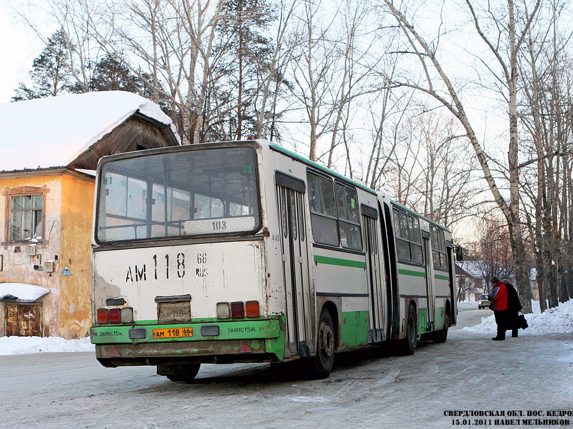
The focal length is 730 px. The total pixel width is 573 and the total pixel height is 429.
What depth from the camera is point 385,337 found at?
13.5m

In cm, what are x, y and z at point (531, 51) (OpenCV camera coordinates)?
(992, -664, 2955)

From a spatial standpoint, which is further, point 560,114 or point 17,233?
point 560,114

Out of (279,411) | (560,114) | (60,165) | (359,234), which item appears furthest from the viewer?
(560,114)

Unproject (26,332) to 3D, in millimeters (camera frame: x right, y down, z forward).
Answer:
(-8751, 3994, 24419)

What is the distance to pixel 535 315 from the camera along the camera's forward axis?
2525cm

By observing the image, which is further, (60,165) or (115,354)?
(60,165)

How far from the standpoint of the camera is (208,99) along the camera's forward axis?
1238 inches

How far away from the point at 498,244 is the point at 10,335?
960 inches

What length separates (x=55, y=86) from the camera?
49.9 metres

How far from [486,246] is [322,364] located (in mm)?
27898

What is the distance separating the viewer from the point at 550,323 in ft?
73.4

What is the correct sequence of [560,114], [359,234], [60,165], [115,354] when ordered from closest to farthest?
[115,354]
[359,234]
[60,165]
[560,114]

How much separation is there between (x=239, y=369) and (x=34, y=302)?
1375 cm

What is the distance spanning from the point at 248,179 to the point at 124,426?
3.48 m

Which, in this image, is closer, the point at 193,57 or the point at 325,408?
the point at 325,408

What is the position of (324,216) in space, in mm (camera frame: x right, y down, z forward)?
(558, 27, 10646)

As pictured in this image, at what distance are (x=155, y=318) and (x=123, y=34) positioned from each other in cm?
2426

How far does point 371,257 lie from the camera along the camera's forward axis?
12.8 m

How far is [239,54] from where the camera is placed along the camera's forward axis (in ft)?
106

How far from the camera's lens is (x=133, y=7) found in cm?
3022

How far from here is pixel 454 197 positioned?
100 ft

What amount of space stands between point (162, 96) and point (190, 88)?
21.8 feet
